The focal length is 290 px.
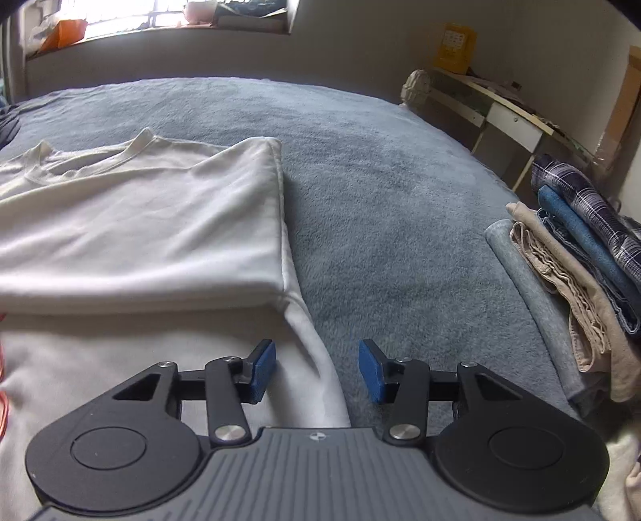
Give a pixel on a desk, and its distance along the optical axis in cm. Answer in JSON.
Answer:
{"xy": [501, 108], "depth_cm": 88.3}

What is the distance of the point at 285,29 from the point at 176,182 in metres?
1.365

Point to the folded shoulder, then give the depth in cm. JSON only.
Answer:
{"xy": [277, 288], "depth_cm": 17.6}

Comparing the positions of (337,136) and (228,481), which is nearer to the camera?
(228,481)

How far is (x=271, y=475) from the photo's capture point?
44 mm

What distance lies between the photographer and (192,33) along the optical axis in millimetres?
921

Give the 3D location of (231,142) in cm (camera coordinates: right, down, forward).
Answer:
(-10.9, -16.7, 33.7)

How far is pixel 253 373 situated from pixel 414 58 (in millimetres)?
1620

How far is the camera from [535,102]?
1.027 m

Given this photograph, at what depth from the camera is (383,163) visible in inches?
15.23

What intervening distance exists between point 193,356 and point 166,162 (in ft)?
0.753

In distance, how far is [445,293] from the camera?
0.230 metres

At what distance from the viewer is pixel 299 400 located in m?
0.145

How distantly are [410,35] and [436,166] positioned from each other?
3.908 ft

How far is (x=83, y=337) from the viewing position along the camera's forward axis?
130 millimetres

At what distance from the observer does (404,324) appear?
0.199 m

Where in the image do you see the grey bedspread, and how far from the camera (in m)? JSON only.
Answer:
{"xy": [381, 179], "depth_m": 0.348}

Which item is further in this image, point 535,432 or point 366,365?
point 366,365

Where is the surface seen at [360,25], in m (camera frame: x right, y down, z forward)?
(0.196, -1.165, 1.024)
